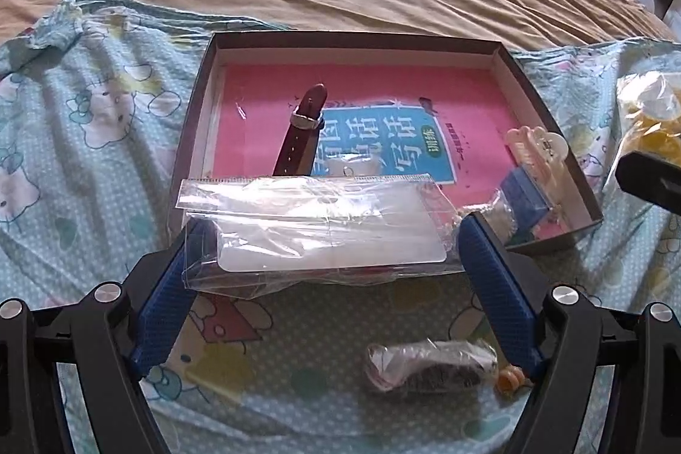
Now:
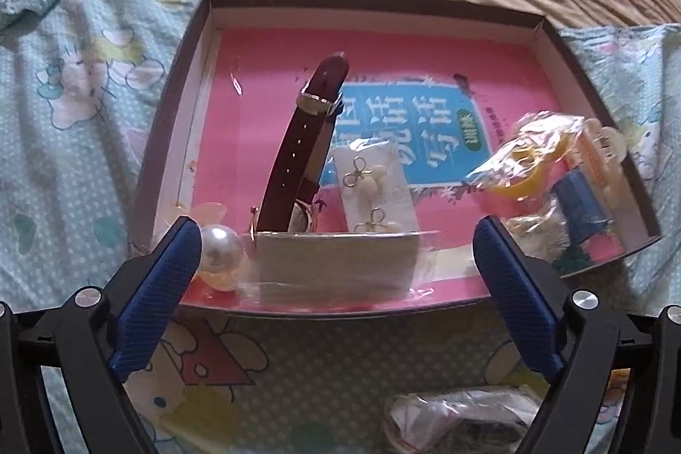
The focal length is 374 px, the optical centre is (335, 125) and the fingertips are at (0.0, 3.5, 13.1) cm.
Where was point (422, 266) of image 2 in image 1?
[397, 251]
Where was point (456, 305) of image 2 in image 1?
[421, 279]
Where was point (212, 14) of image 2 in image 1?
[218, 54]
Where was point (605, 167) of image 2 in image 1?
[547, 164]
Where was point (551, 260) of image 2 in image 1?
[502, 241]
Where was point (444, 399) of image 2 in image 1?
[412, 346]
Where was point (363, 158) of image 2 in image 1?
[351, 169]
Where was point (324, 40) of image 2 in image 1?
[311, 72]
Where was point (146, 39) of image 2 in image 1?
[163, 74]
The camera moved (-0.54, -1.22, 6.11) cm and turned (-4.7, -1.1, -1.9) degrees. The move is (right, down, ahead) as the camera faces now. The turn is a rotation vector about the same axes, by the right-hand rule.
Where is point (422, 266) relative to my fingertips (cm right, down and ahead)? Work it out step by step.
Match in image 1: (397, 251)
Lens distortion: too large to triangulate
Depth: about 18.3 cm
Right of the camera: about 4.6 cm
Down from the camera: about 7.5 cm
Offset = (right, down, depth) - fingertips = (4.6, 7.5, 18.3) - (0.0, 3.5, 13.1) = (4.6, 4.0, 5.2) cm
Would the fingertips close on that exact spot? no
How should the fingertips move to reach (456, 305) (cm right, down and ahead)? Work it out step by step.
Match in image 1: (421, 279)
Lens distortion: too large to triangulate
Depth: about 13.9 cm
Right of the camera: about 5.1 cm
Down from the camera: about 7.7 cm
Offset = (right, down, depth) - fingertips = (5.1, 7.7, 13.9) - (0.0, 3.5, 13.1) = (5.1, 4.2, 0.8) cm
Would the fingertips close on that exact spot? no
